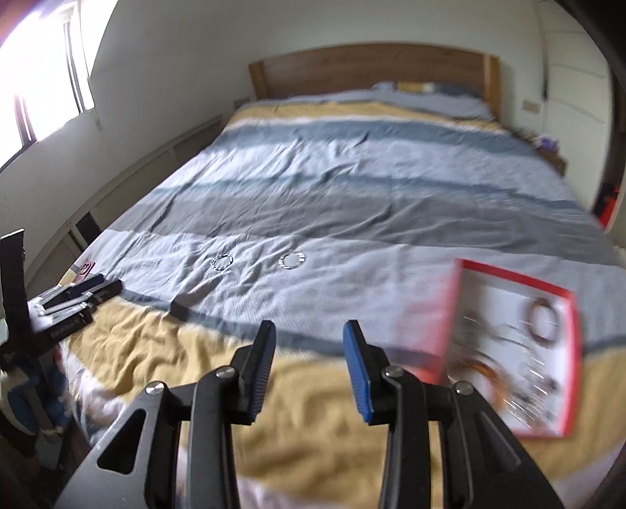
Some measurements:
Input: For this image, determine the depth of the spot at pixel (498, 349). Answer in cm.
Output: 21.3
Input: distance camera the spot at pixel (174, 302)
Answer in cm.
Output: 35.1
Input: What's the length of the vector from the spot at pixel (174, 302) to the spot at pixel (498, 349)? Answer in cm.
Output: 47.9
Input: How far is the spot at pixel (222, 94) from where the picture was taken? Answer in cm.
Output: 163.3
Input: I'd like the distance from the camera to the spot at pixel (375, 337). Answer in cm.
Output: 26.8
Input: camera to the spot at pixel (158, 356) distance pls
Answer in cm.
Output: 28.2
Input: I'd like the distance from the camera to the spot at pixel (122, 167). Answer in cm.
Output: 107.7
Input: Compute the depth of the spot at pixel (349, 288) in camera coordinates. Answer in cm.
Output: 32.8
